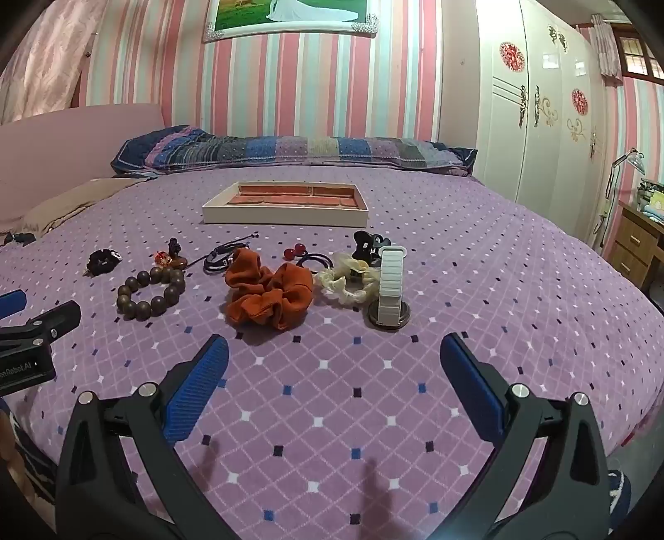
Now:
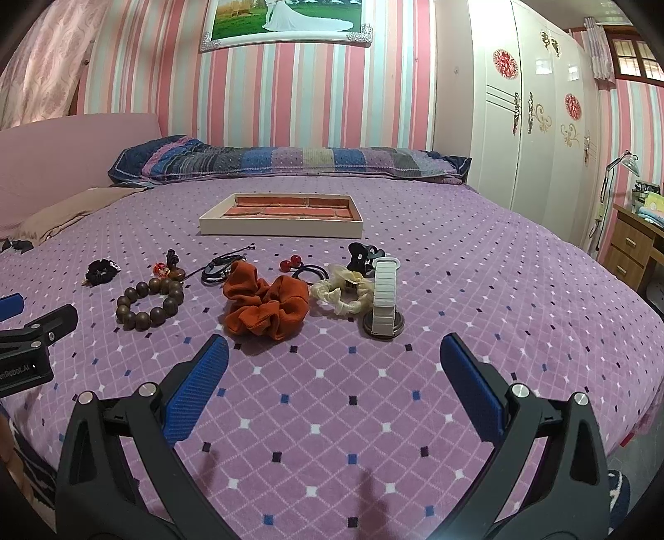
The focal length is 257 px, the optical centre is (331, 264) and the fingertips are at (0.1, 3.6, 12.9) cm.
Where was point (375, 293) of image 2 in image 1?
[381, 282]
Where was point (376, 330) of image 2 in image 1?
[381, 320]
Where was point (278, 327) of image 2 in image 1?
[281, 317]
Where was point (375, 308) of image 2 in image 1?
[381, 298]
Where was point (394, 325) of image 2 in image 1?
[400, 315]
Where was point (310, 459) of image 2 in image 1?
[312, 453]
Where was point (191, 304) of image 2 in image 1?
[192, 292]
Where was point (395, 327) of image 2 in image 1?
[401, 317]
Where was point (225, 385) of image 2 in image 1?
[226, 376]
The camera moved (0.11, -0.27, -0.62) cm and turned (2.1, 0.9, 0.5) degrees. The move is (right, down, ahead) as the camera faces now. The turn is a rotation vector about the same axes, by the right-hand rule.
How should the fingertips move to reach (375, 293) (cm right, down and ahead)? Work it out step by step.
In image 1: (381, 282)
Lens distortion: small
Corrected for the turn = (381, 282) rotated by (-2.1, -0.9, -0.5) degrees = (377, 291)
Shift in x = 377 - 375 = 2 px, too small to triangulate
Estimated depth: about 23.9 cm
Right of the camera = (x - centre x) * depth / focal length = (375 - 331) * 23.9 / 257 = 4.1 cm
Down from the camera = (y - centre y) * depth / focal length = (293 - 264) * 23.9 / 257 = 2.7 cm
Offset = (right, down, depth) - fingertips = (4.1, 2.7, 23.9) - (0.1, 3.6, 12.9) = (4.0, -0.9, 11.0) cm
If I closed now, would that point be between the fingertips? no
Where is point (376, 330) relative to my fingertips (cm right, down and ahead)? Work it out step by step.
In image 1: (381, 320)
Lens distortion: small
Corrected for the turn = (381, 320) rotated by (-2.1, -0.9, -0.5) degrees = (378, 329)
Shift in x = 378 - 376 = 2 px, too small to triangulate
Estimated depth: about 23.9 cm
Right of the camera: about 4.3 cm
Down from the camera: about 6.3 cm
Offset = (right, down, depth) - fingertips = (4.3, 6.3, 23.9) - (0.1, 3.6, 12.9) = (4.2, 2.7, 11.0) cm
If I closed now, would that point be between the fingertips? no
